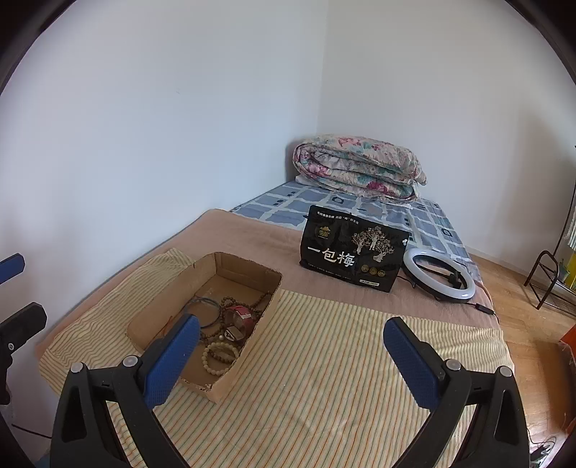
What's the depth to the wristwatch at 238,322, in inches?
12.8 in

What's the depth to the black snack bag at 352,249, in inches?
19.2 in

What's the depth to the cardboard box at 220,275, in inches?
18.6 in

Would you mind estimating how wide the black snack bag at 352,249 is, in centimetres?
14.6 cm

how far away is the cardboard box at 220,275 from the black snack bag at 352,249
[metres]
0.301 m

